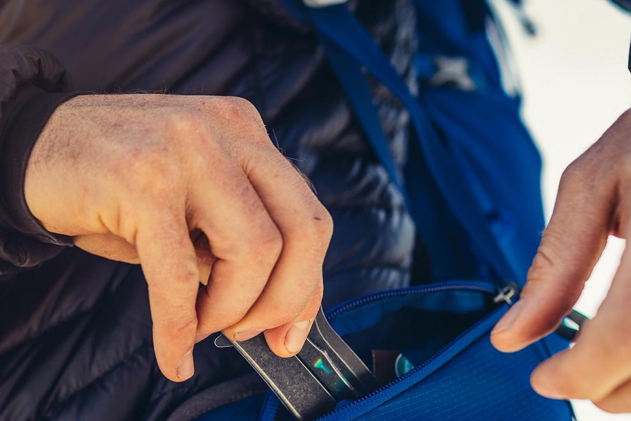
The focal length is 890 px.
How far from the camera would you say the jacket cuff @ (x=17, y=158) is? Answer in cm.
The camera is 36.5 centimetres from the jacket cuff @ (x=17, y=158).
